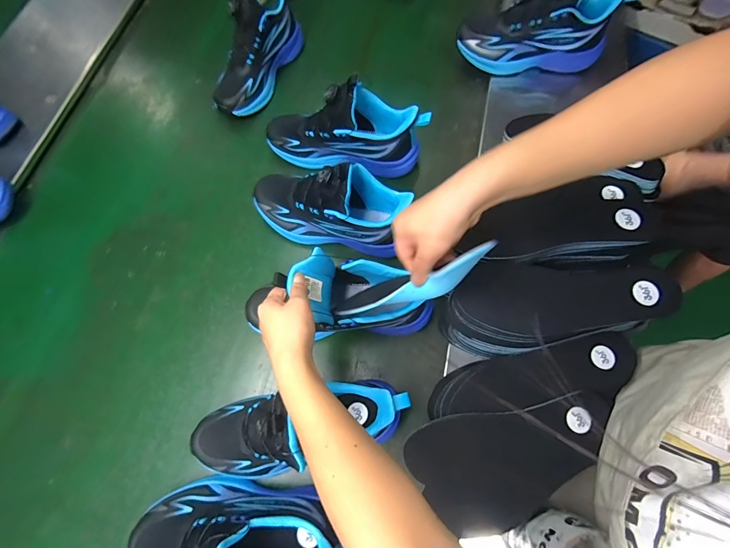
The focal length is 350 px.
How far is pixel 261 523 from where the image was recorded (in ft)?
1.147

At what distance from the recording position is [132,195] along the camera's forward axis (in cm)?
63.0

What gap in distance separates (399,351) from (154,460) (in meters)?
0.364

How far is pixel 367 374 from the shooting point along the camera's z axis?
0.498m

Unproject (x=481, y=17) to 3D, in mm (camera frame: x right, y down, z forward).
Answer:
(208, -457, 624)

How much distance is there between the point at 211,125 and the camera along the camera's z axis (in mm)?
662

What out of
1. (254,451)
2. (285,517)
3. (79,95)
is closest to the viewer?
(285,517)

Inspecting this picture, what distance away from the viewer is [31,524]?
1.471 feet

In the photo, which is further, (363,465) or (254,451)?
(254,451)

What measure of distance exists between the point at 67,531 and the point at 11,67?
3.291ft

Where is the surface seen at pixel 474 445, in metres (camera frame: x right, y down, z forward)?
(0.129, 0.204, 0.414)

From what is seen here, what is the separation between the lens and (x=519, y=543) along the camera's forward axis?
0.383 metres

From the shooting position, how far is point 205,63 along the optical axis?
0.953 meters

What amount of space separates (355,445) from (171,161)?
1.957 feet

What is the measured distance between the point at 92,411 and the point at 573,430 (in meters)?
0.632

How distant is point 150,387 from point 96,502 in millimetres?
149

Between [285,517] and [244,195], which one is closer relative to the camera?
[285,517]

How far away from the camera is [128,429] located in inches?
19.18

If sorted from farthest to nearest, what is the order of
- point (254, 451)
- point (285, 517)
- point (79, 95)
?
1. point (79, 95)
2. point (254, 451)
3. point (285, 517)

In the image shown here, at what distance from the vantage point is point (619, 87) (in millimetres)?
236

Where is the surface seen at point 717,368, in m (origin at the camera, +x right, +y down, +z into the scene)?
(0.203, 0.054, 0.201)

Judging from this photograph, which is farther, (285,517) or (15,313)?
(15,313)

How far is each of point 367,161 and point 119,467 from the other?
0.564 m
